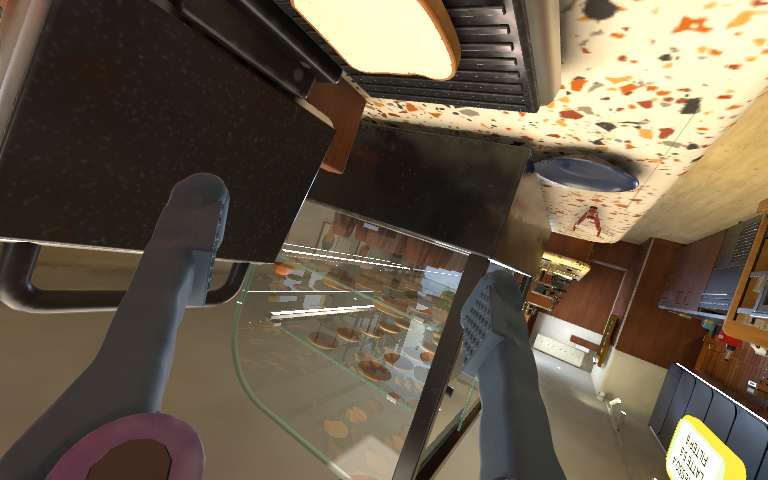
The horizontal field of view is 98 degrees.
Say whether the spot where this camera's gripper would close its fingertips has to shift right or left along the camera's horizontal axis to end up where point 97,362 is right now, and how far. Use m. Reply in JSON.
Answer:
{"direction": "left", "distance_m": 0.038}

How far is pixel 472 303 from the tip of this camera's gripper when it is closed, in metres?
0.051

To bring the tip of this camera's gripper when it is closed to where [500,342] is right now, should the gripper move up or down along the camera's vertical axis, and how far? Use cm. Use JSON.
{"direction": "down", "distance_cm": 2.7}

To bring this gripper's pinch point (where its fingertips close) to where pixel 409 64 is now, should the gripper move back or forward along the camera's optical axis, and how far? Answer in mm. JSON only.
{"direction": "forward", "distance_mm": 145}

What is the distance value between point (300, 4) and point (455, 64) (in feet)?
0.405

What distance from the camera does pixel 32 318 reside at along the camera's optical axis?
2.243 metres

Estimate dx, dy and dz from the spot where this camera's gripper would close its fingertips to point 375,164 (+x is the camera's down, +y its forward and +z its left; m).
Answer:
(-0.153, 0.517, 0.006)

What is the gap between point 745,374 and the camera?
3.330 m

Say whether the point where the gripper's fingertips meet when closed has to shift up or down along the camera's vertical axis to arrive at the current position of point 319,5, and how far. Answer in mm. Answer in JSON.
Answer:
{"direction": "up", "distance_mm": 174}

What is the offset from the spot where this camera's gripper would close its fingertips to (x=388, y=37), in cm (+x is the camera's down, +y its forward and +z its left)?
(-15.8, 11.6, -1.4)

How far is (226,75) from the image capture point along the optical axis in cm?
30.8

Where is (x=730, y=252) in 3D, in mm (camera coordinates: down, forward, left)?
(113, 3039, -3145)

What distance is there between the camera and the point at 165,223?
0.093 meters

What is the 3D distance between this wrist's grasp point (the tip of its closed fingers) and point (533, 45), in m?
0.221

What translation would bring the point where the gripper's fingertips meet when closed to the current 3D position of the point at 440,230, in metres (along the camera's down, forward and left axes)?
(-0.022, 0.435, -0.106)

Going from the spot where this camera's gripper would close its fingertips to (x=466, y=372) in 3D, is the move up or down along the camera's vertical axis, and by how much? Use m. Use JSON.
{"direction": "down", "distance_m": 0.040}

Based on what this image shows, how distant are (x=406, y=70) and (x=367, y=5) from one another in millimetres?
76

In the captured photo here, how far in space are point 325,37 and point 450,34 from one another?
111mm

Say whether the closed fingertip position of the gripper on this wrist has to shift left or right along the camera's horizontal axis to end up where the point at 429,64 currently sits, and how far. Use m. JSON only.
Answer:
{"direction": "right", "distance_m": 0.047}

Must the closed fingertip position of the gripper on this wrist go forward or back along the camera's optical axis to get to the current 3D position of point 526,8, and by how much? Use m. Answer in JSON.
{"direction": "forward", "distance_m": 0.079}
